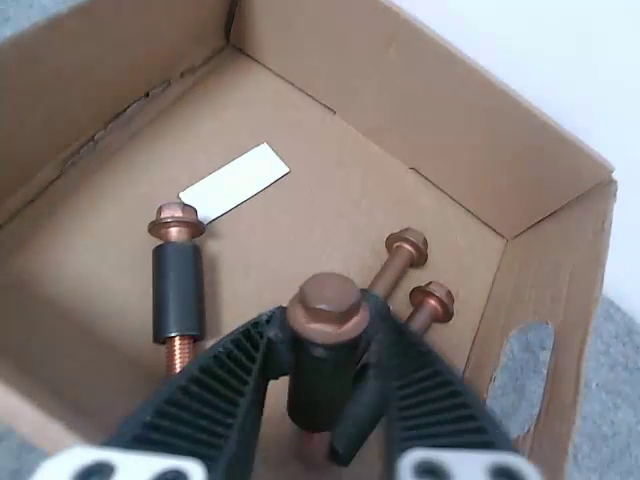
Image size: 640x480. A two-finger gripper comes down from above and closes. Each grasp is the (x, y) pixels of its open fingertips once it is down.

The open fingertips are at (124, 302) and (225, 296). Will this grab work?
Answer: Yes

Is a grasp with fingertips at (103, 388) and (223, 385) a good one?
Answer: No

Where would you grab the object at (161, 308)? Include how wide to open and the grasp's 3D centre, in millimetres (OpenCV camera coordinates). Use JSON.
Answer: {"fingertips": [[116, 290], [232, 284]], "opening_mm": 40, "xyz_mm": [-56, 17, 166]}

